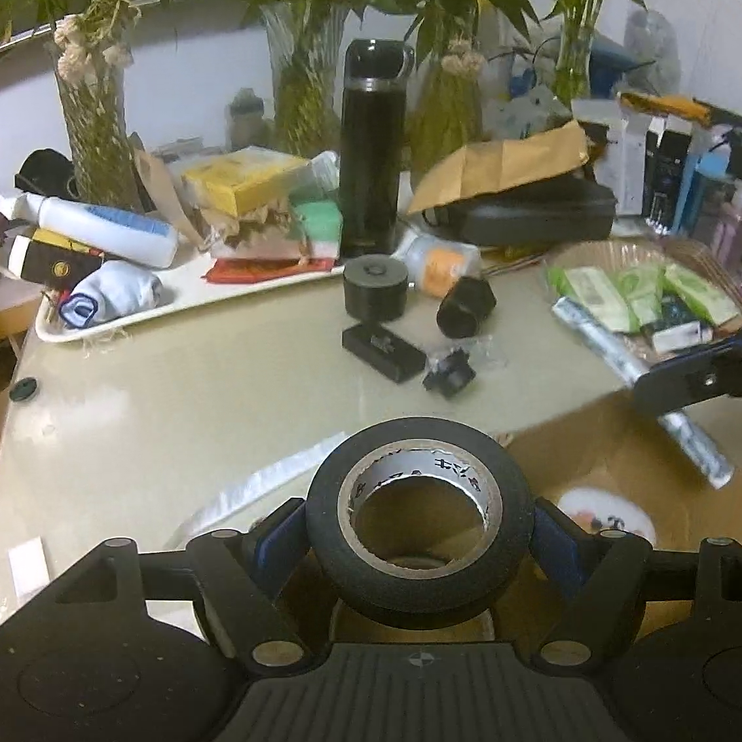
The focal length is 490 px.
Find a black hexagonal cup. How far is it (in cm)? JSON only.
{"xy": [465, 306], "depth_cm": 39.9}
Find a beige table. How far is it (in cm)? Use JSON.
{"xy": [196, 407], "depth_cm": 33.6}
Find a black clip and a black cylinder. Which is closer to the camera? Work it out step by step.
Black clip: at (449, 372), depth ≈ 34.3 cm
Black cylinder: at (376, 287), depth ≈ 40.9 cm
Compare the depths: 34.3 < 40.9
Closer: black clip
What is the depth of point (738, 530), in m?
0.220
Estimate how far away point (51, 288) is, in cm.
40.5
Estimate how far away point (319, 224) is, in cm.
46.0
